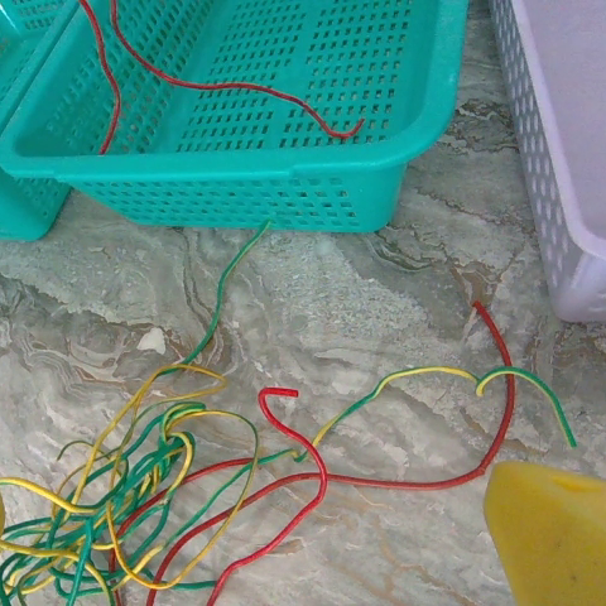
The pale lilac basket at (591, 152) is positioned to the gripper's right.
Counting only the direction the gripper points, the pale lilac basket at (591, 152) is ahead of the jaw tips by 22.2 cm.
